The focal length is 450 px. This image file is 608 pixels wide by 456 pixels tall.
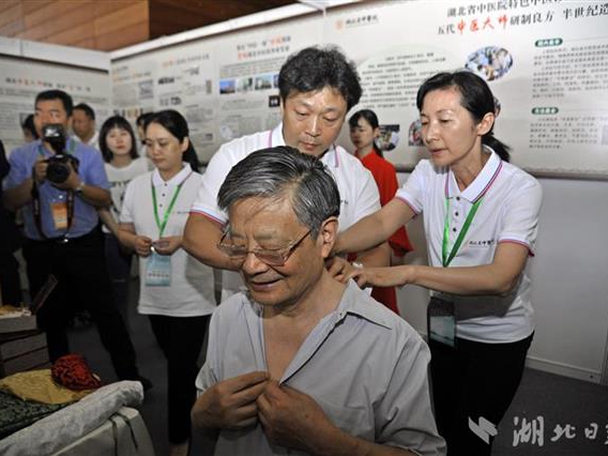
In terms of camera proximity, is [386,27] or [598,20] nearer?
[598,20]

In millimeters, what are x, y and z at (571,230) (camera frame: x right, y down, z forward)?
(1531, 15, 2551)

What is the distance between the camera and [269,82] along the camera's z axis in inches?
140

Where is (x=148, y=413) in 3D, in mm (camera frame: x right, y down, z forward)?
(-841, 1003, 2414)

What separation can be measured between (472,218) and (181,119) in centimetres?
149

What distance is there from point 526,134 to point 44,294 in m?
2.45

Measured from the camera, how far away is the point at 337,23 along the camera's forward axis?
308cm

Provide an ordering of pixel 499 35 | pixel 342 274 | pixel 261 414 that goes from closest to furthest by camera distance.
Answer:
1. pixel 261 414
2. pixel 342 274
3. pixel 499 35

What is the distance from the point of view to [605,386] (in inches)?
99.1

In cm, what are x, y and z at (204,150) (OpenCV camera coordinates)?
(-90, -71, 407)

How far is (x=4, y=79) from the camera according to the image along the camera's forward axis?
392cm

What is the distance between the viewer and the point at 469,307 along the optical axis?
4.78 ft

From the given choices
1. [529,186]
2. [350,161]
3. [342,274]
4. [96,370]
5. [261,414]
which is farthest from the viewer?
[96,370]

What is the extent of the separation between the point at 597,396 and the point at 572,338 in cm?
33

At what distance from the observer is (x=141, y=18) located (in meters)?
3.85

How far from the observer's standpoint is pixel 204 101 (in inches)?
158

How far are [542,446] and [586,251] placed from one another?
110 cm

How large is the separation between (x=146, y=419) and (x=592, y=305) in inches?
100

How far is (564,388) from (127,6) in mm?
3962

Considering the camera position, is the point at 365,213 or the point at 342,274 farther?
the point at 365,213

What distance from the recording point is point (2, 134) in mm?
4001

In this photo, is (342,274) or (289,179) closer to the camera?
(289,179)

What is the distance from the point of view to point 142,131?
2455mm
